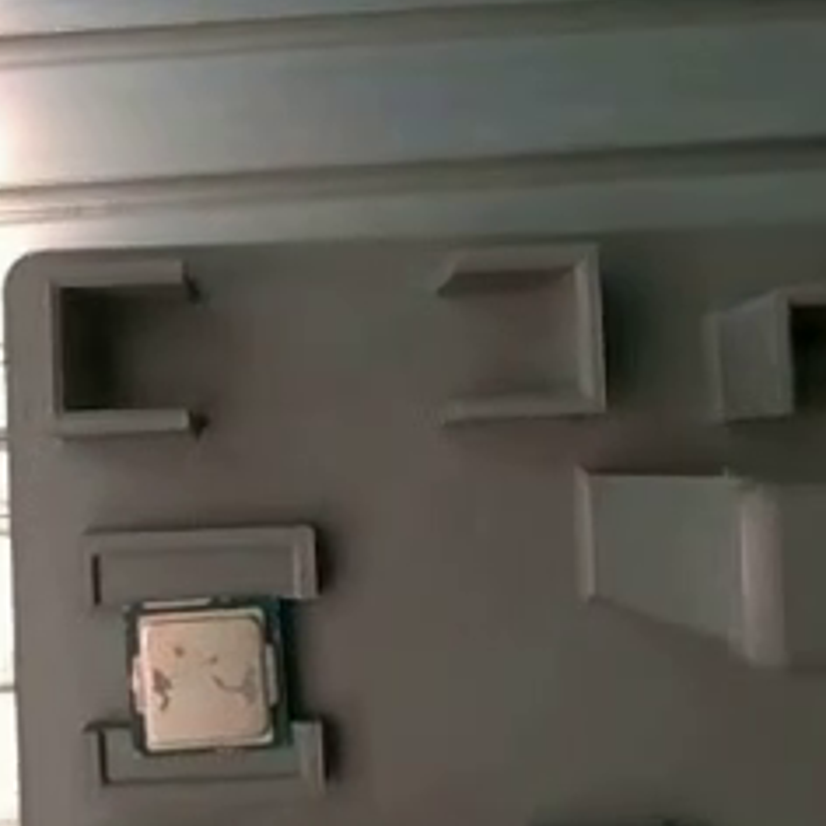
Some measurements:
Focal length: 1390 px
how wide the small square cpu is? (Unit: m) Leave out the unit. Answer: 0.036
